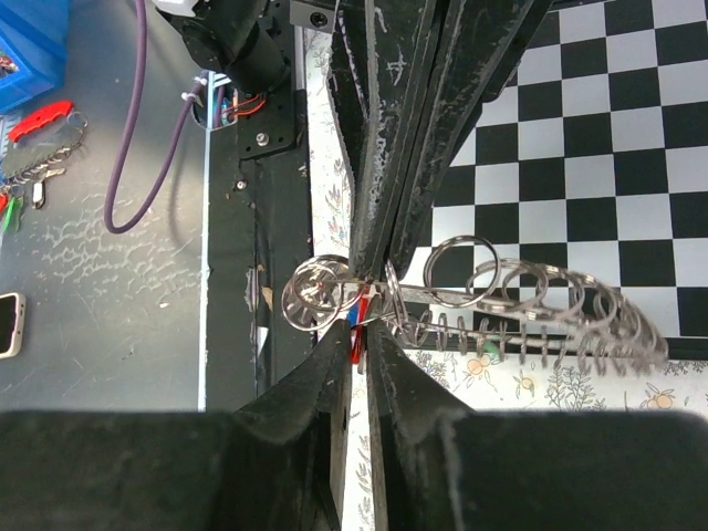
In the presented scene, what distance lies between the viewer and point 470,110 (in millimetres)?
115

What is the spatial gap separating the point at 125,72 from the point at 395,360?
2.235 ft

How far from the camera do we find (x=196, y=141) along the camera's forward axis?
564mm

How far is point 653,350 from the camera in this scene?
0.326 metres

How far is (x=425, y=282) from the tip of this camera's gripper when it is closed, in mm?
240

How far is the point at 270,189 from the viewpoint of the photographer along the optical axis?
506 mm

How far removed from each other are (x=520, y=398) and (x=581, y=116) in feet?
0.763

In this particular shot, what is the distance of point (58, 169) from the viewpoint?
0.639 metres

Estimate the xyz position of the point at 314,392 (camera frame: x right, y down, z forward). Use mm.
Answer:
(-7, 23, 89)

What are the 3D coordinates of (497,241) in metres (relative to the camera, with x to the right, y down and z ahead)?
(0.116, -0.019, 0.386)

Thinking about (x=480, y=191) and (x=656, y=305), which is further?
(x=480, y=191)

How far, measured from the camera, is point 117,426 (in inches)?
1.32

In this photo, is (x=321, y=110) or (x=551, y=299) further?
(x=321, y=110)

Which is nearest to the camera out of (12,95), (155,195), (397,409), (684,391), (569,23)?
(397,409)

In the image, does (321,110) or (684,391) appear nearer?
(684,391)

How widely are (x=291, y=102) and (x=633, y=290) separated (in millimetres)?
375

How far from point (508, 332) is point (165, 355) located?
1.141 ft

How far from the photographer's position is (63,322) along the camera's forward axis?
570 mm

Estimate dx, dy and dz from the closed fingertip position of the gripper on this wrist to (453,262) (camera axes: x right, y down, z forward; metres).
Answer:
(0.080, -0.022, 0.246)

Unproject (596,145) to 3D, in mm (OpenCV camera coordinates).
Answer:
(193, -95, 376)

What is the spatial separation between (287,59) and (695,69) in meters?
0.385

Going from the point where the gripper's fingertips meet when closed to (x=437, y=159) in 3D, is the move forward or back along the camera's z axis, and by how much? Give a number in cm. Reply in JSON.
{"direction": "back", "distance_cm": 3.3}

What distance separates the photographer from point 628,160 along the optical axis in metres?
0.364

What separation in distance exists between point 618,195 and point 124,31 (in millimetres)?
661

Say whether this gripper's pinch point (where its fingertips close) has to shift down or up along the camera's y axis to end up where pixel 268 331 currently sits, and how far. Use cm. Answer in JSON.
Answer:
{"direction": "down", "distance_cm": 4.4}

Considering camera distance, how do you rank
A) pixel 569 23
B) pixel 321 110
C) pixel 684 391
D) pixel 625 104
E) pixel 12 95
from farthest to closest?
pixel 12 95 → pixel 321 110 → pixel 569 23 → pixel 625 104 → pixel 684 391

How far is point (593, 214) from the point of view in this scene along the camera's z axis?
1.194 ft
